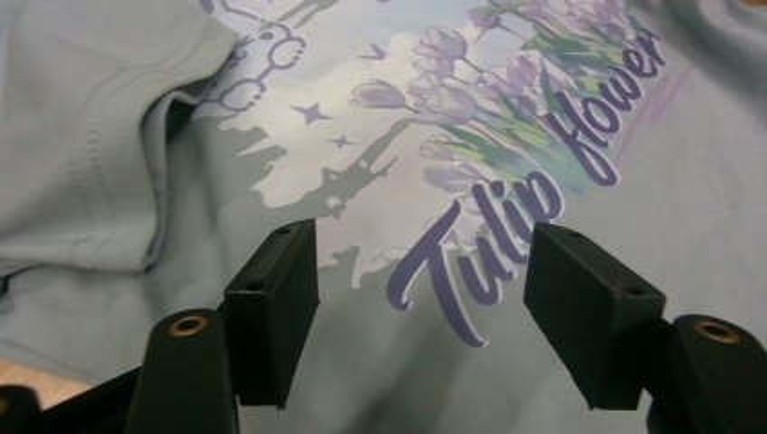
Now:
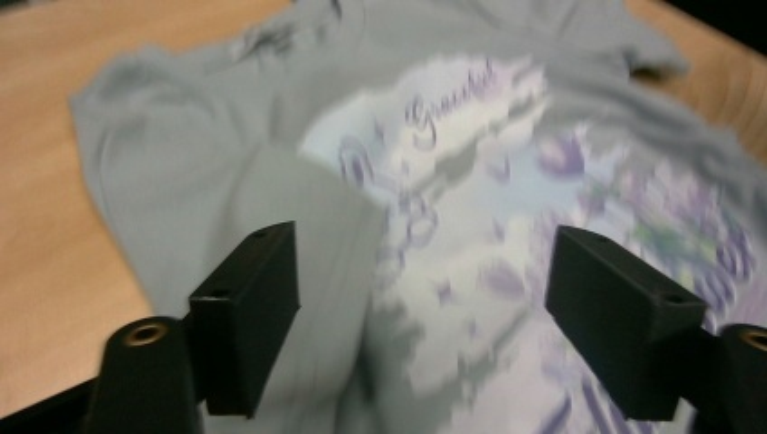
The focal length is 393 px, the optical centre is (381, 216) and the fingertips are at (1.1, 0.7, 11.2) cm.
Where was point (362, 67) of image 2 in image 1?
out of view
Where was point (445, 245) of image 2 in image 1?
[314, 66]
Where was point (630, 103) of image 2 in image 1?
out of view
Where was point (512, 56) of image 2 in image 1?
out of view
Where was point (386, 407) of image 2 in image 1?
[231, 218]
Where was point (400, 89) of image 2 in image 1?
out of view
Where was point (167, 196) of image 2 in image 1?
out of view
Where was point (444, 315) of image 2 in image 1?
[309, 132]
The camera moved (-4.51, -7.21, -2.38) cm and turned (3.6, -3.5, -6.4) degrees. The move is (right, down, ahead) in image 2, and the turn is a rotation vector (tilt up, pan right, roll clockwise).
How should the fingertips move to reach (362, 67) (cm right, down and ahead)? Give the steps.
Same point in image 1: out of view, so can't triangulate
Depth ≈ 25.4 cm
Right of the camera = (x - centre x) · depth / focal length = (362 - 381) · 25.4 / 393 = -1.2 cm
Down from the camera = (y - centre y) · depth / focal length = (67 - 216) · 25.4 / 393 = -9.6 cm
Offset = (right, down, depth) - fingertips = (-1.2, -9.6, 25.4) - (1.1, 0.7, 11.2) = (-2.3, -10.3, 14.2) cm
Would the fingertips close on that exact spot? no
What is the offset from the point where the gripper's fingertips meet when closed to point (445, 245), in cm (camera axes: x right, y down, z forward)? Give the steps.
Same point in image 1: (314, 66)
Lens distortion: small
Without the rotation = (314, 66) rotated by (-3.6, 3.5, 6.4) degrees = (355, 90)
Disparity in y = 90 - 245 = -155 px
Pixels from centre = 90 - 216 = -126 px
Depth = (focal length · move down - pixels from centre · move ahead) / disparity = (393 · (-7.21) - (-126) · (-2.38)) / (-155) = (-2833.53 - 299.88) / (-155) = -3133.41 / (-155) = 20.2 cm
Right of the camera = (x - centre x) · depth / focal length = (445 - 381) · 20.2 / 393 = 3.3 cm
Down from the camera = (y - centre y) · depth / focal length = (245 - 216) · 20.2 / 393 = 1.5 cm
Offset = (right, down, depth) - fingertips = (3.3, 1.5, 20.2) - (1.1, 0.7, 11.2) = (2.2, 0.8, 9.0) cm
Would the fingertips close on that exact spot? no
